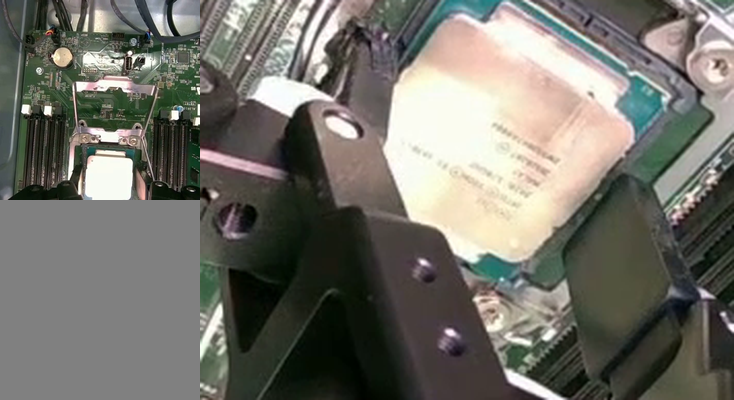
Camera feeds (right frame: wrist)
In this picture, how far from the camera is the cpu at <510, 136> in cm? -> 15.1
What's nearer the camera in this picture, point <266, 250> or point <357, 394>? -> point <357, 394>
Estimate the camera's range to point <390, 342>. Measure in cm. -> 7.6
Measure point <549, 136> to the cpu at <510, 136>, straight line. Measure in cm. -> 0.7
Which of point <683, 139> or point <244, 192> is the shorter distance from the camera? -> point <244, 192>
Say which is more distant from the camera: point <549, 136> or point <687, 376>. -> point <549, 136>
